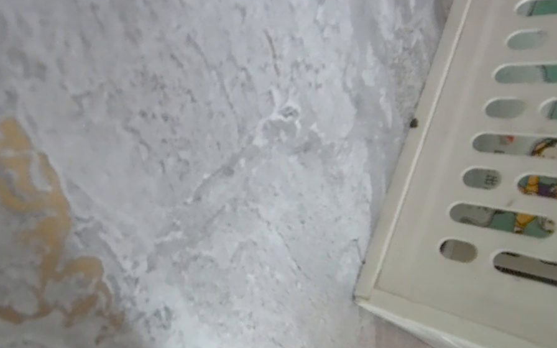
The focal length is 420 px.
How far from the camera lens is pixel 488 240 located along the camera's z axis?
15.5cm

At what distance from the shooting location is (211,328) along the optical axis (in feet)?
0.333

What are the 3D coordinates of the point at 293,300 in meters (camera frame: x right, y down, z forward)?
(0.003, 0.037, 0.132)

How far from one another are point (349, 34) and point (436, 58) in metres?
0.065

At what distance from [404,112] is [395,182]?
0.080 feet

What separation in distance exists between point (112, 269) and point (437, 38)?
6.22 inches

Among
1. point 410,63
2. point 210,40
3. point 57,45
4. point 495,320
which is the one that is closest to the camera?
point 57,45

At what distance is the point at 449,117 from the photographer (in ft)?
0.578

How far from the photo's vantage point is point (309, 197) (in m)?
0.130

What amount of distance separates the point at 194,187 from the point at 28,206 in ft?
0.123

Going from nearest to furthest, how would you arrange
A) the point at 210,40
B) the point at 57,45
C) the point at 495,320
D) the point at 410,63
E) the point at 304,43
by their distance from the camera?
the point at 57,45
the point at 210,40
the point at 304,43
the point at 495,320
the point at 410,63

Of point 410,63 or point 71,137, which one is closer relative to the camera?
point 71,137

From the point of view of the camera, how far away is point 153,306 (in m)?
0.085

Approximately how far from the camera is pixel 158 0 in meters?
0.076

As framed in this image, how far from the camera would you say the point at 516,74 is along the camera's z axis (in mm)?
173

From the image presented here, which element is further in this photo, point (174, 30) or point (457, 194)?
point (457, 194)

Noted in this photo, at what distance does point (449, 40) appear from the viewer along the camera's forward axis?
18.6cm

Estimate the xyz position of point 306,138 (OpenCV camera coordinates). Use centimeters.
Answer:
(0.6, -0.9, 12.4)

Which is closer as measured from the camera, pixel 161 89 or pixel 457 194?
pixel 161 89

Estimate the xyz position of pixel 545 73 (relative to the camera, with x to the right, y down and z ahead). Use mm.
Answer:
(83, -30, 169)

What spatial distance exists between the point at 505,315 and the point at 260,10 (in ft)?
0.364

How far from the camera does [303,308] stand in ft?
0.451
